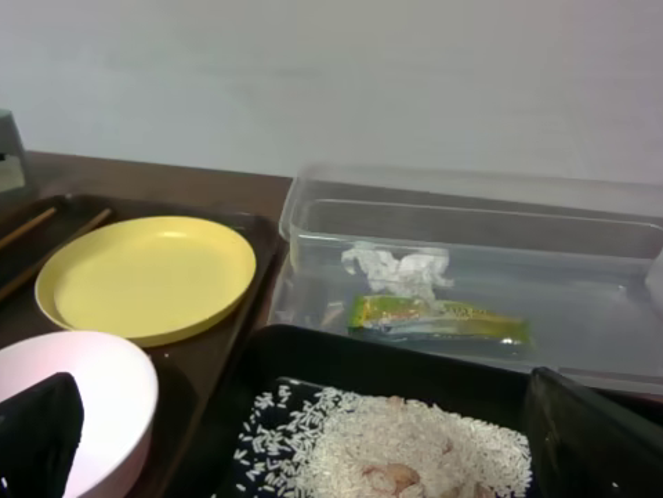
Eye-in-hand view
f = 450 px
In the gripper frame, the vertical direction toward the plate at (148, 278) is down.
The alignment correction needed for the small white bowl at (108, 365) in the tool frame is 113 mm to the left and 106 mm down.
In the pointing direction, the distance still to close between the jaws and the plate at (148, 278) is 285 mm.
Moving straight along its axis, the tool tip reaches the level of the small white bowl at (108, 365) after 144 mm.
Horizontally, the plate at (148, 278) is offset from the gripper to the left.
